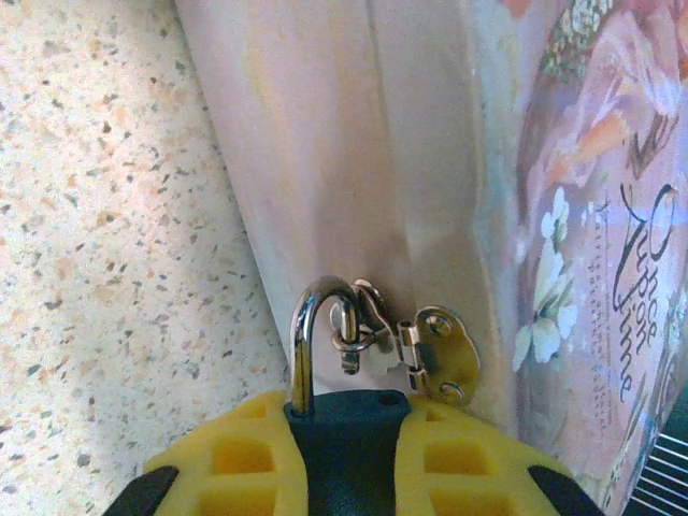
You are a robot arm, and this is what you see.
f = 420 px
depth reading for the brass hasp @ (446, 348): 86 mm.
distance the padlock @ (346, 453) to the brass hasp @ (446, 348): 28 mm.
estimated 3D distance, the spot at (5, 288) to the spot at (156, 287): 35 mm.
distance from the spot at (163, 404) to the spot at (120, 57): 99 mm.
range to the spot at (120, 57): 107 mm.
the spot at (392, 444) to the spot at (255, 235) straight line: 80 mm.
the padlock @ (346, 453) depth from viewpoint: 76 mm.
